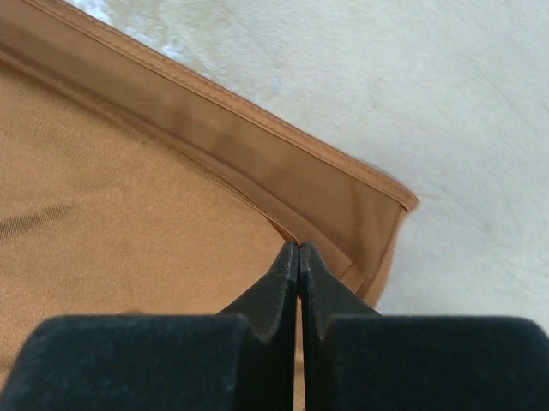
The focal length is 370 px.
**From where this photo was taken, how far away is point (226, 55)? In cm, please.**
approximately 17.0 cm

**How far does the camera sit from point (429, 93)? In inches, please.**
approximately 7.3 in

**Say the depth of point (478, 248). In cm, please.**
approximately 19.8 cm

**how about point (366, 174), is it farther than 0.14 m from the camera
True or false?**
true

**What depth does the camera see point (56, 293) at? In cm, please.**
approximately 17.0 cm

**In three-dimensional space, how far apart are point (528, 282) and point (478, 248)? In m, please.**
approximately 0.042 m

